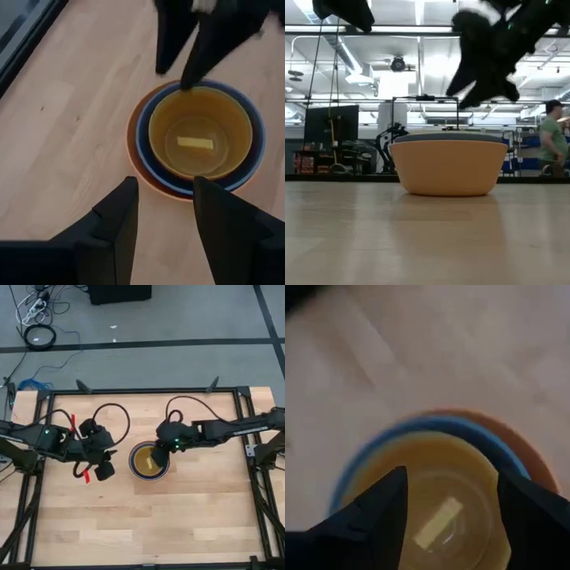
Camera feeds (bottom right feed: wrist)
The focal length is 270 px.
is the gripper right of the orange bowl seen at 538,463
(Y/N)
N
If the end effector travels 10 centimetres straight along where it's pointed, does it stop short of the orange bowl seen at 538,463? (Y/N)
N
